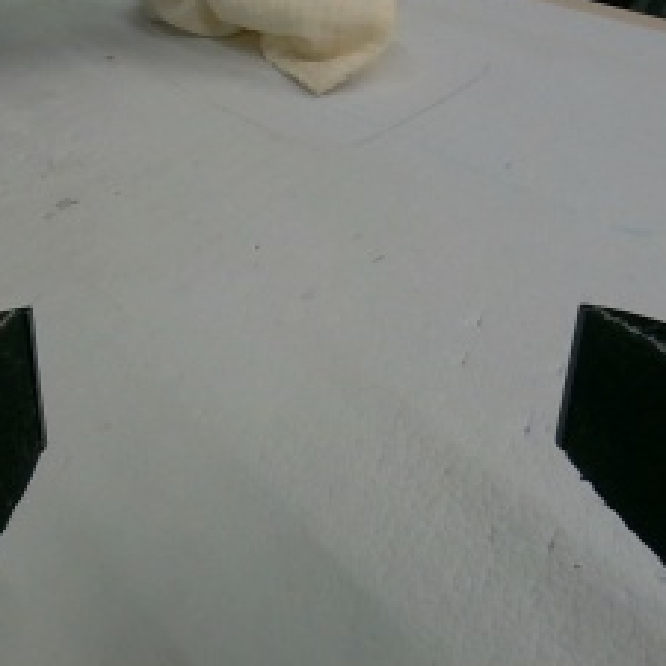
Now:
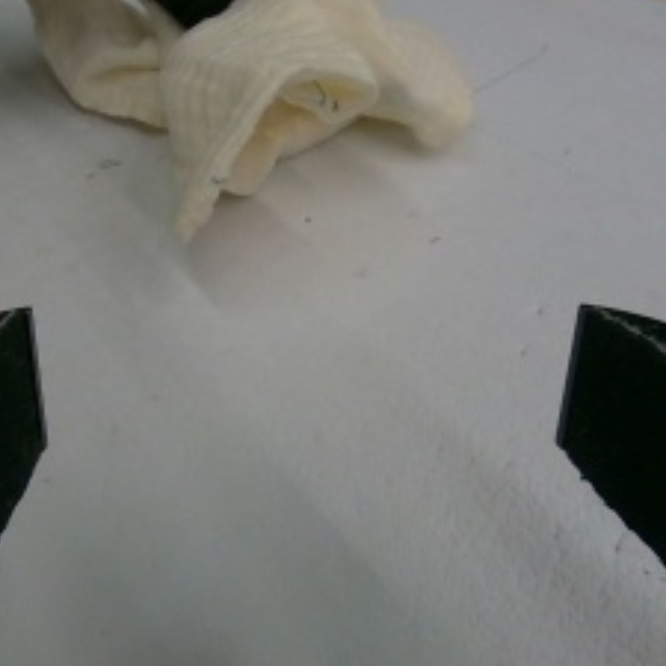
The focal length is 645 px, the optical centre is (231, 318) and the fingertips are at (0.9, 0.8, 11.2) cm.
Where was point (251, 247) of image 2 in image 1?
[203, 276]
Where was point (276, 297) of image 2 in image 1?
[227, 322]
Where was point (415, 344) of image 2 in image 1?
[359, 361]
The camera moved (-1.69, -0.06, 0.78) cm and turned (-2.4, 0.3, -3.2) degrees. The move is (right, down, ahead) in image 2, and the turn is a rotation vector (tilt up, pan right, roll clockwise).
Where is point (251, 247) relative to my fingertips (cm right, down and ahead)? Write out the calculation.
Match in image 1: (203, 276)
Lens distortion: small
Without the rotation = (203, 276) rotated by (2.4, -0.3, 3.2) degrees = (203, 247)
Disparity in x = 203 - 251 = -48 px
Pixels from centre = 203 - 231 = -28 px
Depth = (focal length * move right - pixels from centre * move ahead) / disparity = (645 * (-1.69) - (-28) * 0.78) / (-48) = (-1090.05 - (-21.84)) / (-48) = -1068.21 / (-48) = 22.3 cm
Right of the camera = (x - centre x) * depth / focal length = (251 - 231) * 22.3 / 645 = 0.7 cm
Down from the camera = (y - centre y) * depth / focal length = (247 - 318) * 22.3 / 645 = -2.5 cm
From the fingertips = (right, down, depth) - fingertips = (0.7, -2.5, 22.3) - (0.9, 0.8, 11.2) = (-0.2, -3.3, 11.1) cm
Would the fingertips close on that exact spot? no
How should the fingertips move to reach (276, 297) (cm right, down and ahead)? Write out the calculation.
Match in image 1: (227, 322)
Lens distortion: small
Without the rotation = (227, 322) rotated by (2.4, -0.3, 3.2) degrees = (224, 295)
Disparity in x = 224 - 276 = -52 px
Pixels from centre = 224 - 231 = -7 px
Depth = (focal length * move right - pixels from centre * move ahead) / disparity = (645 * (-1.69) - (-7) * 0.78) / (-52) = (-1090.05 - (-5.46)) / (-52) = -1084.59 / (-52) = 20.9 cm
Right of the camera = (x - centre x) * depth / focal length = (276 - 231) * 20.9 / 645 = 1.5 cm
Down from the camera = (y - centre y) * depth / focal length = (297 - 318) * 20.9 / 645 = -0.7 cm
From the fingertips = (right, down, depth) - fingertips = (1.5, -0.7, 20.9) - (0.9, 0.8, 11.2) = (0.6, -1.5, 9.7) cm
Would the fingertips close on that exact spot? no
